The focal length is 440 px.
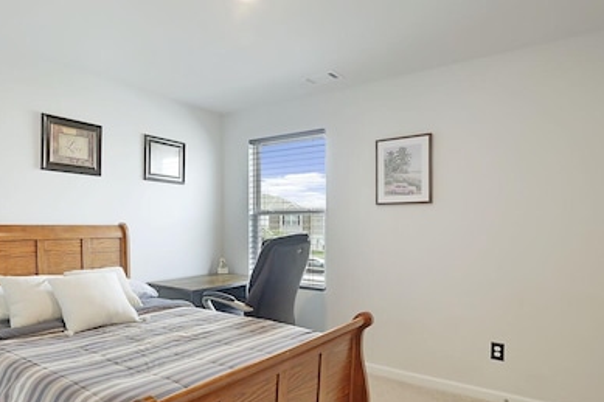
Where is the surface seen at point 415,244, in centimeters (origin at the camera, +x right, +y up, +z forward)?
(87, -36, 363)

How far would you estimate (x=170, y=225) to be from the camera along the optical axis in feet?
13.3

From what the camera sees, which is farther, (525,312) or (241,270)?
(241,270)

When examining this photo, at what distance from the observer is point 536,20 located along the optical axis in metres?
2.90

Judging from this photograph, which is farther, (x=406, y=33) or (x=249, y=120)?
(x=249, y=120)

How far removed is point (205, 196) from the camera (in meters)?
4.50

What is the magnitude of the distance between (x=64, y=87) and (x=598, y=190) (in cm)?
377

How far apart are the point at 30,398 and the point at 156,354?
55 cm

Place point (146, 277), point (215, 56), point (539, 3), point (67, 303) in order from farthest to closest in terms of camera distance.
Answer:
point (146, 277) → point (215, 56) → point (539, 3) → point (67, 303)

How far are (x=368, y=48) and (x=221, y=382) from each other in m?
2.54

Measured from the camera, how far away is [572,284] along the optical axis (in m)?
3.10

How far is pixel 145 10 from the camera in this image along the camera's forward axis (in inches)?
97.2

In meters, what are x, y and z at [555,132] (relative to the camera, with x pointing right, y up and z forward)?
(1.63, 0.43, 3.20)

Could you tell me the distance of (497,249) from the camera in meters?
3.33

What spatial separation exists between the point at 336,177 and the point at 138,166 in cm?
178

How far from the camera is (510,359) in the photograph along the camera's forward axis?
3244 mm

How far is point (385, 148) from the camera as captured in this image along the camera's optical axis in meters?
3.80

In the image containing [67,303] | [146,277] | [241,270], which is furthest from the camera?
[241,270]

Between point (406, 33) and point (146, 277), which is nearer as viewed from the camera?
point (406, 33)

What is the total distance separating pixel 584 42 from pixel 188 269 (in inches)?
139

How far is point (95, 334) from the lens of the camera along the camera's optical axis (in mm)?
2208

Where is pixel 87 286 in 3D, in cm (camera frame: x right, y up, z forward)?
(-129, -51, 242)

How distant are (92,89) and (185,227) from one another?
153cm
